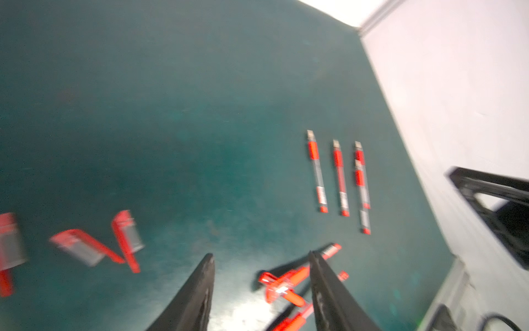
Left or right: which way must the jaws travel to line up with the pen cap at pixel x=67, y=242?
Left.

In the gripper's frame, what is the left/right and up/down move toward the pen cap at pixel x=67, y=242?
Left 15.5 centimeters, down 3.3 centimeters.

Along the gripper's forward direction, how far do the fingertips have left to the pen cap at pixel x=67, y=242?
4.1 centimeters.

